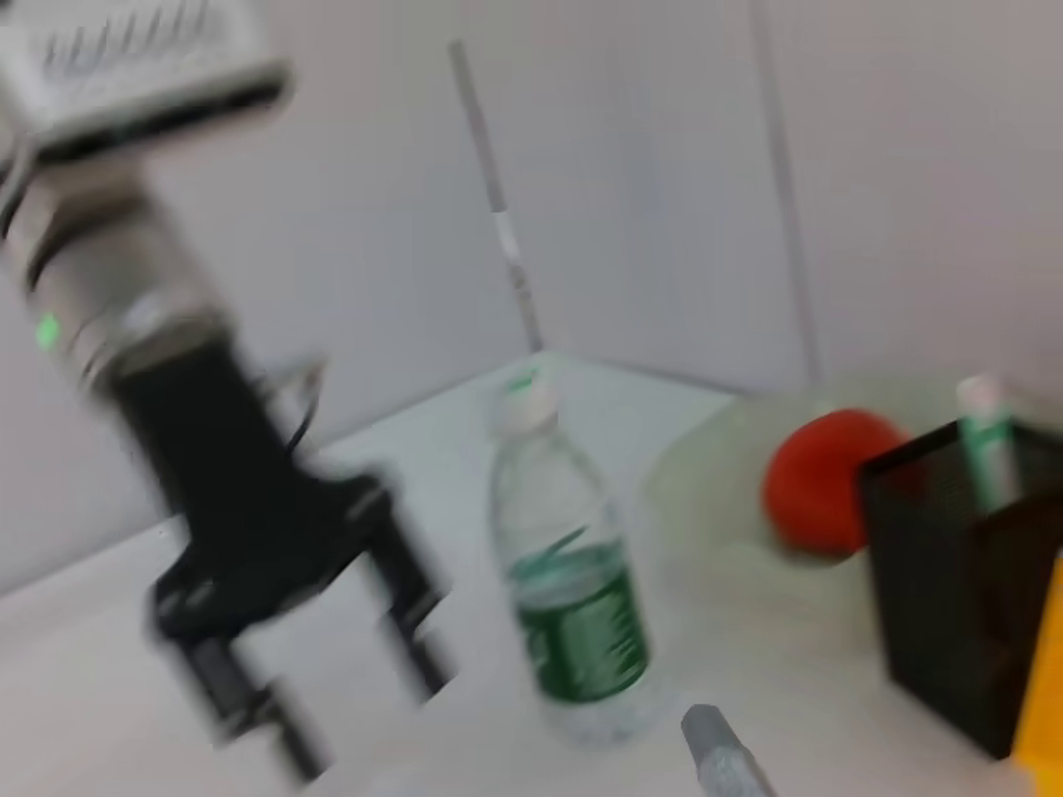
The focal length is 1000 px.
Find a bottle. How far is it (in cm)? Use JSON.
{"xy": [555, 522], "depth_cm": 44.6}
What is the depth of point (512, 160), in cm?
99.1
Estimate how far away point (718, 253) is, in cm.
78.5
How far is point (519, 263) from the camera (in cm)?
106.0
